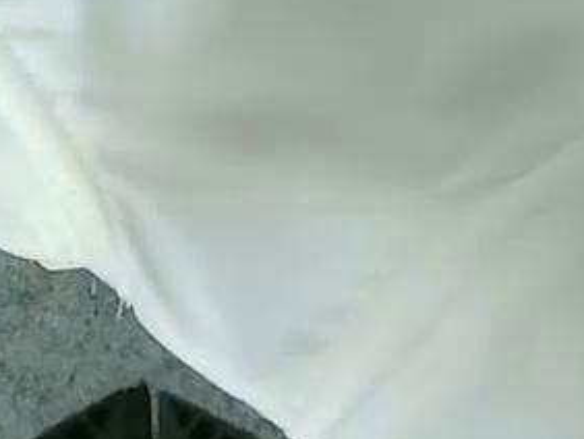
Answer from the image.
camera-to-pixel [127, 104] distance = 0.188 m
pixel [479, 235] range from camera = 0.182 m
depth of pixel [286, 214] = 0.186 m
